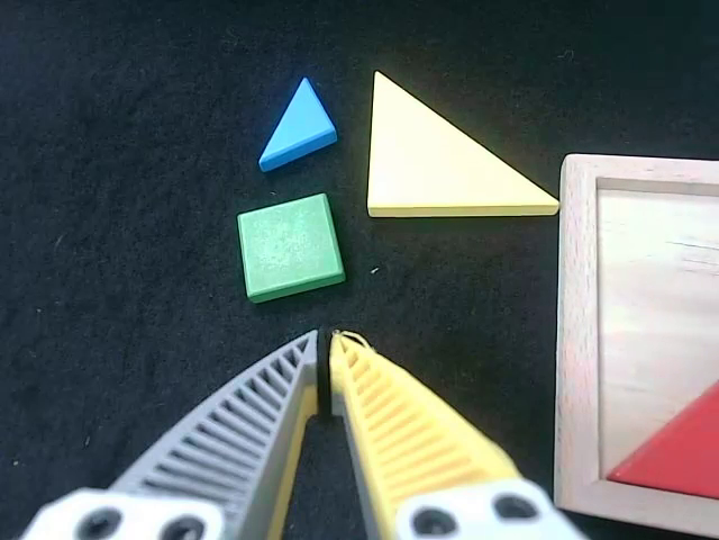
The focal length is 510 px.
What distance is there between the green square @ <291, 245> and the large yellow triangle @ <433, 169>? No need to be exact. Reply in plain English. About 6 centimeters.
Quick one: depth of the black worktop? No need to be exact. Reply in plain English. Around 23 centimeters.
Work out how far the small blue triangle @ <298, 126> is from the black worktop @ <114, 114>. No need to be exact. Reply in plain English. Around 9 centimeters, point to point.
Ignore everything else; how wide is the green square? No need to be exact. Reply in plain English. About 4 centimeters across.
